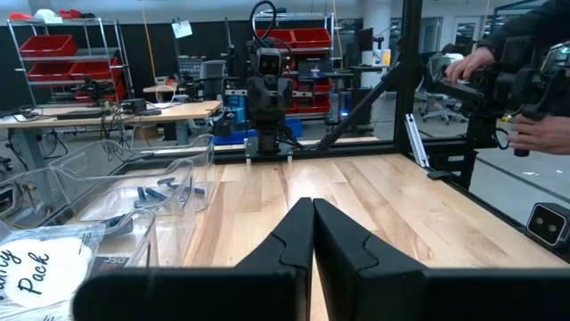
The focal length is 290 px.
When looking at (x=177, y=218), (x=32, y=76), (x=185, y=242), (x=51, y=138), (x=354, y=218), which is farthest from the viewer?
(x=32, y=76)

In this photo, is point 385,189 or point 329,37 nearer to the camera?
point 385,189

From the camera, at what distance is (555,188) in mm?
2362

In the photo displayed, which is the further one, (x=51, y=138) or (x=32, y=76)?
(x=32, y=76)

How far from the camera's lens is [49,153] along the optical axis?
131.26 inches

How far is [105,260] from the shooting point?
0.288 meters

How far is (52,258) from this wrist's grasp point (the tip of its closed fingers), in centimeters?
29.3

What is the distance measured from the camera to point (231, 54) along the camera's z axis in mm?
4412

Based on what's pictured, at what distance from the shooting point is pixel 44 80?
413.2cm

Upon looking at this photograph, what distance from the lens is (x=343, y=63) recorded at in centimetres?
442.7

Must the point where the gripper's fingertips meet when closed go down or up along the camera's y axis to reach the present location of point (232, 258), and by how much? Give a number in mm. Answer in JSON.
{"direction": "down", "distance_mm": 110}

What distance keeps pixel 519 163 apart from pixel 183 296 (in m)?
3.728

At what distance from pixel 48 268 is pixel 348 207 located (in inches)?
16.27

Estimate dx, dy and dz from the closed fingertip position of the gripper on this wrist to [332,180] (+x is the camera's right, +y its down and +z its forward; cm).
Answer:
(8.9, 1.9, 51.9)

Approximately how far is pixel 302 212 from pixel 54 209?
56.5cm

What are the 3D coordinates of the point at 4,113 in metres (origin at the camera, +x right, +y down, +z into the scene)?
(-2.093, -0.364, 2.111)

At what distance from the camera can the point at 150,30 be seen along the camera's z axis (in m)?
4.522

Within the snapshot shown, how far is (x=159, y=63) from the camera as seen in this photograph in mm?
4609

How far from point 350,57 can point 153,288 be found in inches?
187.78

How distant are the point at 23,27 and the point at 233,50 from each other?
3.024m

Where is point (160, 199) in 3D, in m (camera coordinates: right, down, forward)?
(-0.242, 0.069, 0.549)

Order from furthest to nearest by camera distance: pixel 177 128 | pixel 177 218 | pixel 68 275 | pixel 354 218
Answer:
pixel 177 128, pixel 354 218, pixel 177 218, pixel 68 275

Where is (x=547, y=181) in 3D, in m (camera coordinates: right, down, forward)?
(2.276, 0.161, 2.496)

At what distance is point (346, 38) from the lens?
14.426 ft

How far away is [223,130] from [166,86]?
2.489 m

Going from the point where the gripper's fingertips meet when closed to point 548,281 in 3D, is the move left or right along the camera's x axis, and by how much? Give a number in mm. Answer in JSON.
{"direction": "right", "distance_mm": 21}

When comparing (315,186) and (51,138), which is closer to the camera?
(315,186)
